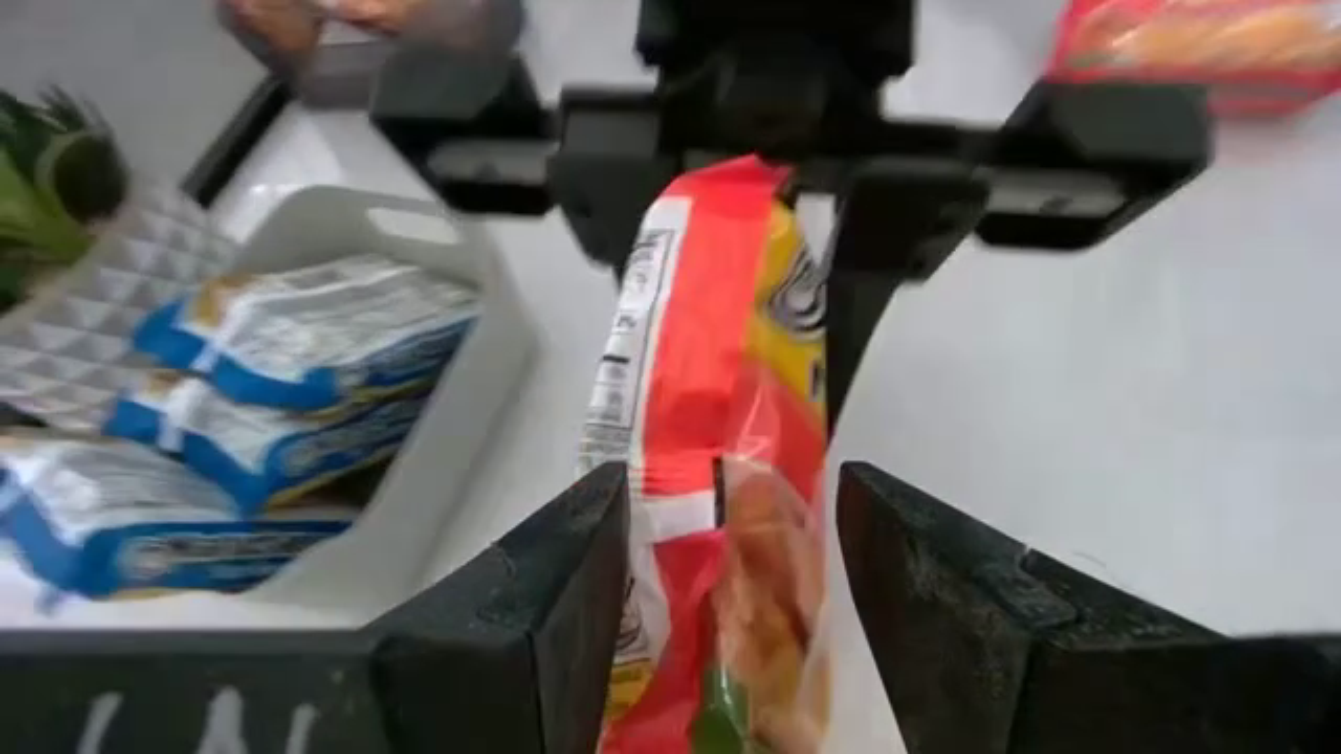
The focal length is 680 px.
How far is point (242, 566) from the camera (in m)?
0.251
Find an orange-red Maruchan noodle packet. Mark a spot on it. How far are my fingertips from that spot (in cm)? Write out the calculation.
Where the fingertips would meet: at (739, 502), depth ≈ 11.0 cm
Orange-red Maruchan noodle packet: at (709, 378), depth ≈ 11.1 cm
Ahead = object depth − fingertip depth = 11.1 − 11.0 = 0.1 cm
Right of the fingertips ≈ -0.5 cm
Down from the fingertips ≈ -2.0 cm
Total distance = √(ahead² + right² + down²) = √(0.1² + (-0.5)² + (-2.0)²) = 2.1 cm
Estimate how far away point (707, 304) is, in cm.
11.6
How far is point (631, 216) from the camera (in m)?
0.155
